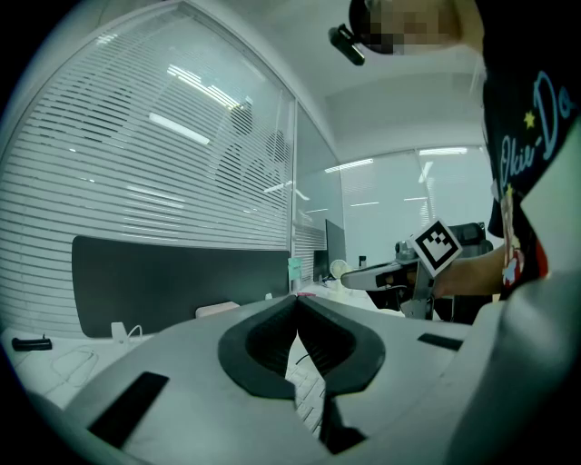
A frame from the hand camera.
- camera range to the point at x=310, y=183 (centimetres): 108.7
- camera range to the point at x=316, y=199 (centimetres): 116.0
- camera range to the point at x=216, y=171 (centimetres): 48.1
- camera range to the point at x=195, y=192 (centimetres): 41.4
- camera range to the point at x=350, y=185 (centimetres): 186.2
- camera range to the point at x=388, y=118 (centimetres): 150.6
